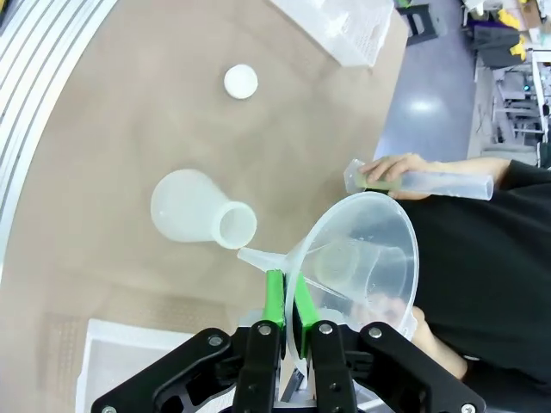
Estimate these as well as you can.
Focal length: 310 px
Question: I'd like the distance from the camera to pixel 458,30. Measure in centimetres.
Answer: Estimated at 266 cm.

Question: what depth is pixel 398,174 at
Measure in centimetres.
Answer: Looks like 48 cm.

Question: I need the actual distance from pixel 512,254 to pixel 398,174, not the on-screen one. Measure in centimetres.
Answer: Close to 26 cm.

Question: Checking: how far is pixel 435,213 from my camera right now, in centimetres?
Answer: Estimated at 55 cm.

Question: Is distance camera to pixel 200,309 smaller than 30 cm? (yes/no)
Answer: No

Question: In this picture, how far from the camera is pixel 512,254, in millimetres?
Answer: It's 429 mm away.

